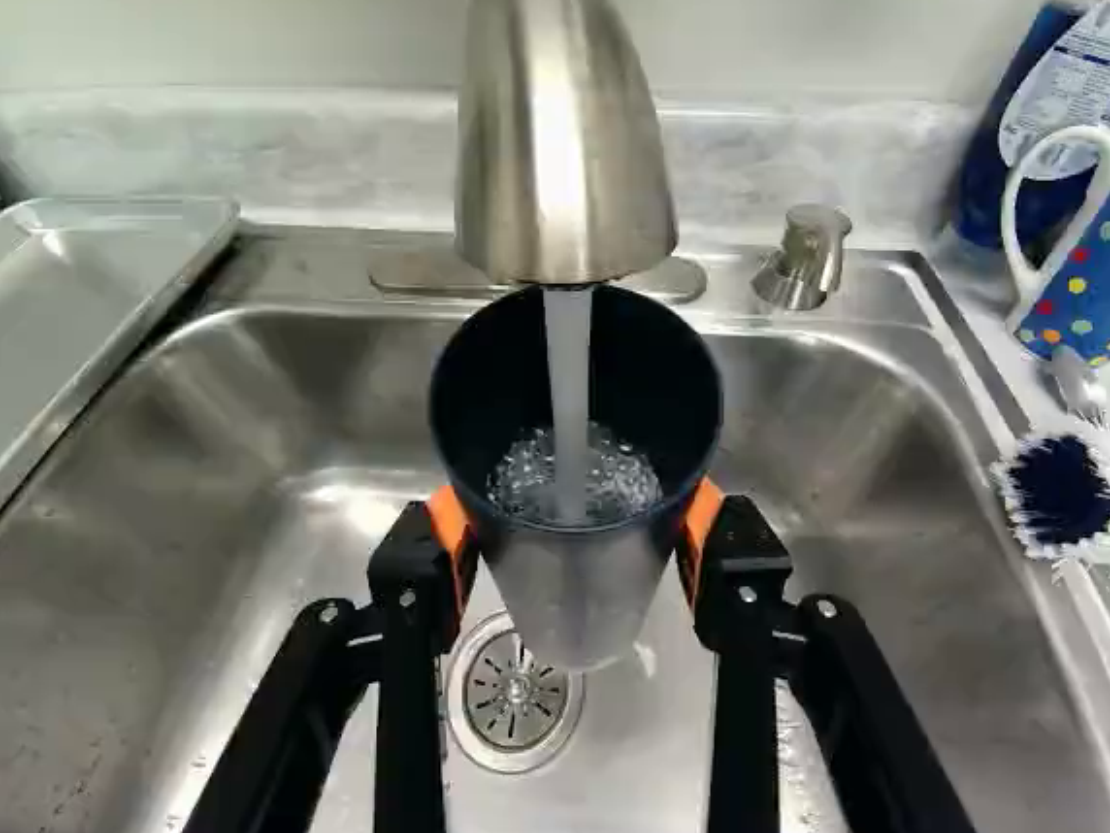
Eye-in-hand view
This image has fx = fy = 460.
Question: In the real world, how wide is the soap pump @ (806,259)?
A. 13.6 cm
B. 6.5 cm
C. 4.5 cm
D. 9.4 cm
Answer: C. 4.5 cm

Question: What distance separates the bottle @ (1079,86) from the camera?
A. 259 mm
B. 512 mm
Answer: A. 259 mm

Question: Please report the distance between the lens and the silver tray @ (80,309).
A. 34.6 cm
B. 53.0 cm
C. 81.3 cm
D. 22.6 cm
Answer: A. 34.6 cm

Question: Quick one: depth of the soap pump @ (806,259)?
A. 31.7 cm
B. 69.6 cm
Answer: A. 31.7 cm

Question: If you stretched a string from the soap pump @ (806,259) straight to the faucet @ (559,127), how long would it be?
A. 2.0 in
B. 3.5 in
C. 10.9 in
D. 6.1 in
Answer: C. 10.9 in

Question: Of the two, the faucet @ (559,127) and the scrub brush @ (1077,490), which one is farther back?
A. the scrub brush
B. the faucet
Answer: A. the scrub brush

